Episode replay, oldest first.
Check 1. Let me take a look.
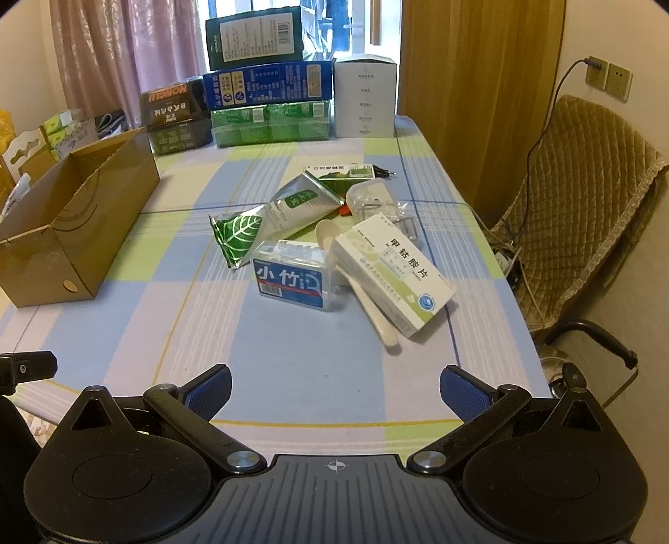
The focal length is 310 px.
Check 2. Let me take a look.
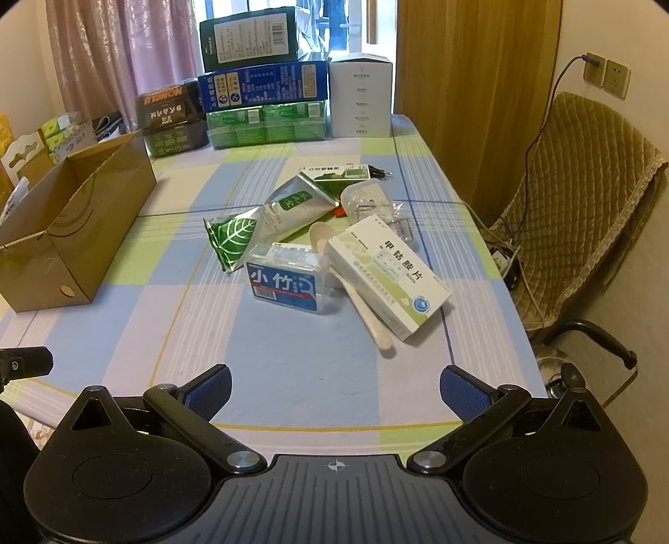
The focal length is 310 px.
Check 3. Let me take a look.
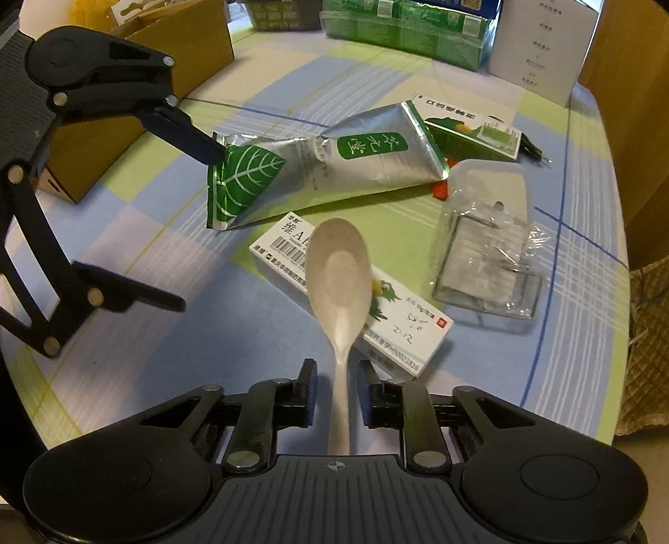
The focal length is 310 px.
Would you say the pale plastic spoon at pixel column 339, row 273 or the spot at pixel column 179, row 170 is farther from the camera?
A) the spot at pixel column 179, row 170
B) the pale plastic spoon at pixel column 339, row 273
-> A) the spot at pixel column 179, row 170
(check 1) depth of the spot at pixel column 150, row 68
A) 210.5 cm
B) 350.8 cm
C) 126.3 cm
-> C) 126.3 cm
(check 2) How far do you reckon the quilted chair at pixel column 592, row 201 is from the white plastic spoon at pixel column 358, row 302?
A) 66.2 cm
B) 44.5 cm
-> A) 66.2 cm
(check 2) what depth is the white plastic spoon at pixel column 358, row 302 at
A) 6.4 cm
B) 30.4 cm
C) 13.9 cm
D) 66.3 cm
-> B) 30.4 cm
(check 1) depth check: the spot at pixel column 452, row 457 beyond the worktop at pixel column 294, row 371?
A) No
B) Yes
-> A) No
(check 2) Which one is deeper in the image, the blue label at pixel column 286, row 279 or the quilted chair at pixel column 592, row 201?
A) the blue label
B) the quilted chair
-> B) the quilted chair
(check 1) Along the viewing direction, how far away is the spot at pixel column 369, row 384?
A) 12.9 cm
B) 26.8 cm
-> B) 26.8 cm
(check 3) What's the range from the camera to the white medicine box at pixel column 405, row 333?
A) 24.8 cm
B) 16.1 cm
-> B) 16.1 cm
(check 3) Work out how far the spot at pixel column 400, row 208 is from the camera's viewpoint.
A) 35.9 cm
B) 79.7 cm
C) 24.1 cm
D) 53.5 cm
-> C) 24.1 cm
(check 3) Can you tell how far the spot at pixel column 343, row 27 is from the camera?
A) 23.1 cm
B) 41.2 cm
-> B) 41.2 cm
